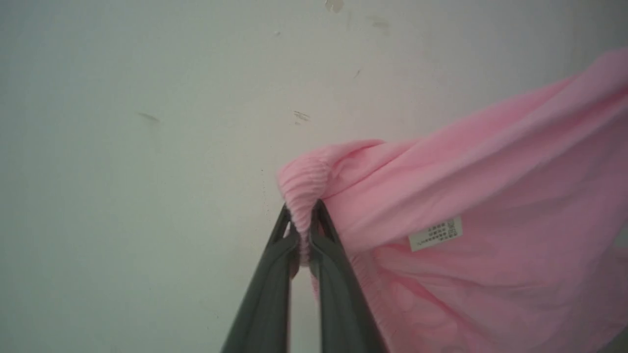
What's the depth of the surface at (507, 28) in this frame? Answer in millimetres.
243 millimetres
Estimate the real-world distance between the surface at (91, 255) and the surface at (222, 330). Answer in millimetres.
128 millimetres
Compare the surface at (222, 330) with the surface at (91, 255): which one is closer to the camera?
the surface at (91, 255)
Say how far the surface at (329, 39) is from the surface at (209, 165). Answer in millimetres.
150 millimetres
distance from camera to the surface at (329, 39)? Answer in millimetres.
210 millimetres
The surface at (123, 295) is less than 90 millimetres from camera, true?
nope
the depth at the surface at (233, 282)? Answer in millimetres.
212 millimetres
